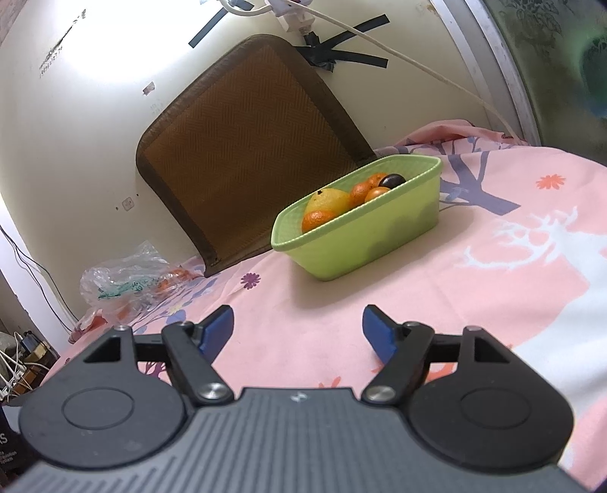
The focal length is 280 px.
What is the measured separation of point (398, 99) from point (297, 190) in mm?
243

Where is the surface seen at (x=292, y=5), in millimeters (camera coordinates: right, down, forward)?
(-7, -338, 291)

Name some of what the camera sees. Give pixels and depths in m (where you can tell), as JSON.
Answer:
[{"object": "dark plum", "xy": [392, 180]}, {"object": "wall", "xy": [354, 83], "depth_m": 0.417}, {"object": "yellow pear", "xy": [327, 199], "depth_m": 0.287}, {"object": "green plastic basket", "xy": [379, 242], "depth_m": 0.231}, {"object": "clear plastic bag", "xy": [125, 280]}]

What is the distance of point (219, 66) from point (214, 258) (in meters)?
0.370

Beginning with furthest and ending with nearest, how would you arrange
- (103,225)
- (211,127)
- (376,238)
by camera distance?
(103,225) > (211,127) > (376,238)

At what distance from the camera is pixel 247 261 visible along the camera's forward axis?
441 millimetres

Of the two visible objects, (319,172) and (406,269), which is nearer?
(406,269)

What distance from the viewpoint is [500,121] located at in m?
0.377

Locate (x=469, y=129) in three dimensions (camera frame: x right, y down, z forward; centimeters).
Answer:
(27.3, -18.4, 36.1)

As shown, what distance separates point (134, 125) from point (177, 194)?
0.183 meters

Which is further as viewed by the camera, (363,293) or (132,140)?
(132,140)

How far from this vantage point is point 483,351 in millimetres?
70

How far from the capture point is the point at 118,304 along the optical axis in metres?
0.499

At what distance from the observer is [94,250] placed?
0.616m

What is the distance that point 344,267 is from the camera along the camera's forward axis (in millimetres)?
243

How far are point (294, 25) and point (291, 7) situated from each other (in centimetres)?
4.0

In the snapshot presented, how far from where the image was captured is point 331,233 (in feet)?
0.714

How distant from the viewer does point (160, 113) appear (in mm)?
466
